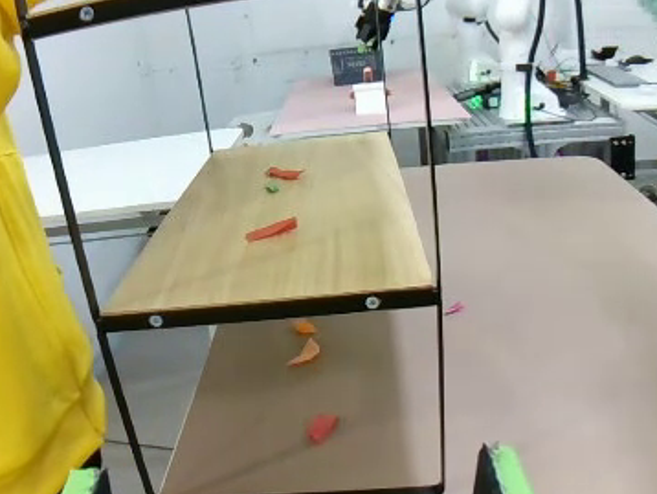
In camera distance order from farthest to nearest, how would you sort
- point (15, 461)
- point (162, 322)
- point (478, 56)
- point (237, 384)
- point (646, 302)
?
1. point (478, 56)
2. point (646, 302)
3. point (237, 384)
4. point (15, 461)
5. point (162, 322)

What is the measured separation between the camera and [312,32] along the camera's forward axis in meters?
3.394

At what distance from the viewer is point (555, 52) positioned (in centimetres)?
268.9

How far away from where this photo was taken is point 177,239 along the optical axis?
0.482 m

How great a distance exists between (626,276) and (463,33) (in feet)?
7.107

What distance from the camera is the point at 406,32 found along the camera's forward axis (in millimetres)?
3230

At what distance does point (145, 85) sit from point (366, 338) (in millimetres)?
3154

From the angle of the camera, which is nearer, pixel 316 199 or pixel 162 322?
pixel 162 322

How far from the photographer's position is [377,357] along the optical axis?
599mm

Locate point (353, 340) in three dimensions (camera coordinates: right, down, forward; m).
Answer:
(0.025, 0.089, 0.631)

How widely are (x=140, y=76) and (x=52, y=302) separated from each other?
3.064 meters

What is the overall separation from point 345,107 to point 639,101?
94.2 cm

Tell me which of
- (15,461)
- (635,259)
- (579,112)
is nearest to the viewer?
(15,461)

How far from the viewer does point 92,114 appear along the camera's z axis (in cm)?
262.6

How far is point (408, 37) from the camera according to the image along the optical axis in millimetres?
3239

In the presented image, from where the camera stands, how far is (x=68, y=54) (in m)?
2.428

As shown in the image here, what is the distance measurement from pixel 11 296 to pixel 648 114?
1936mm

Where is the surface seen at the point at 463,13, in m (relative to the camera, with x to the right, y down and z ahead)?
(0.564, -0.954, 2.576)

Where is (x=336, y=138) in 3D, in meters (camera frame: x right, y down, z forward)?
(0.010, -0.118, 0.711)

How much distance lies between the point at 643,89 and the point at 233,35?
2.130 metres

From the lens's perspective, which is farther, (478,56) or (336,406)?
(478,56)

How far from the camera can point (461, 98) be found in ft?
7.846

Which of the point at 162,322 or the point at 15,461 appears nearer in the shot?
the point at 162,322
